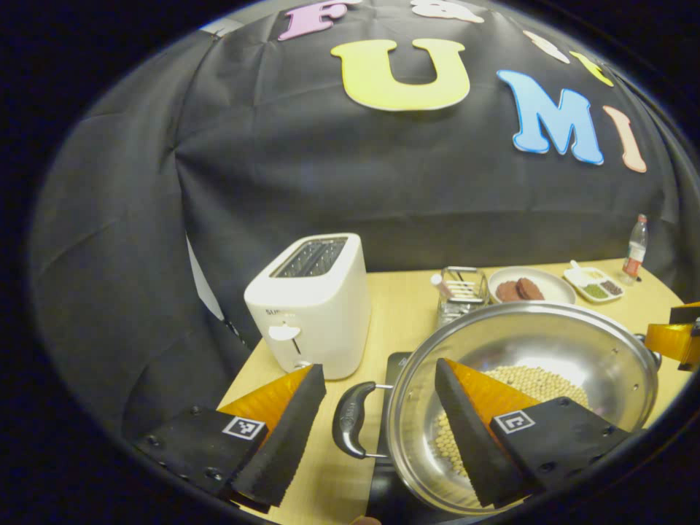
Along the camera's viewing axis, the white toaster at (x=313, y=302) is 23.8 cm out.
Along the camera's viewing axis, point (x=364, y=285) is 39.2 cm out.
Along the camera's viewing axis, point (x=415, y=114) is 41.4 cm out.
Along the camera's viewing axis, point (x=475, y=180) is 46.1 cm out.
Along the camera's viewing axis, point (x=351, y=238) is 39.0 cm out.
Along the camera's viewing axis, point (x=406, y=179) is 49.1 cm out.
